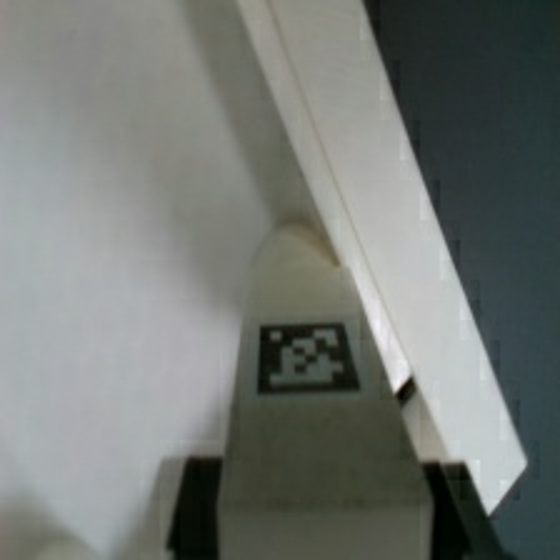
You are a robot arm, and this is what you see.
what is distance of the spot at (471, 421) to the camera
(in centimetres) It's roughly 12.9 cm from the lens.
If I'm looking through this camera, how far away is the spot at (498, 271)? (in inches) Roughly 6.0 in from the viewpoint.
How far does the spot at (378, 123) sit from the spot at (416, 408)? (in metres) I get 0.061 m.
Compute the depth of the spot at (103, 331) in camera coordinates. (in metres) Around 0.146 m.
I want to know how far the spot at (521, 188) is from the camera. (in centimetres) 14.7 cm, roughly.
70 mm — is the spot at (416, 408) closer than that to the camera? No.
